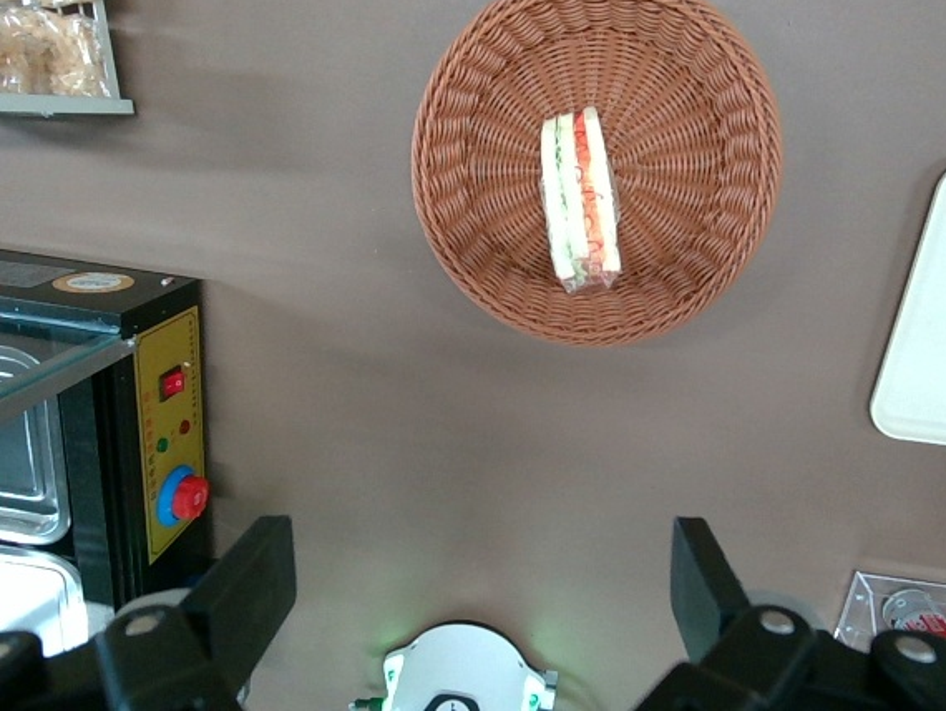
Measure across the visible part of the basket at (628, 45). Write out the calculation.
Real size ≈ 29.1 cm
Edge pixels: (412, 156), (780, 156)
Apparent size = 780 - 412 = 368 px
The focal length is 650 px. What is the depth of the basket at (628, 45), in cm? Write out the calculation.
Depth = focal length * real size / apparent size = 650 * 29.1 / 368 = 51.4 cm
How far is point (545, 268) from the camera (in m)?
0.586
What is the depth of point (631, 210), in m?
0.562
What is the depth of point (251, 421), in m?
0.675
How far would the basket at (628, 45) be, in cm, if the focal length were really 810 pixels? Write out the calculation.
Depth = focal length * real size / apparent size = 810 * 29.1 / 368 = 64.1 cm
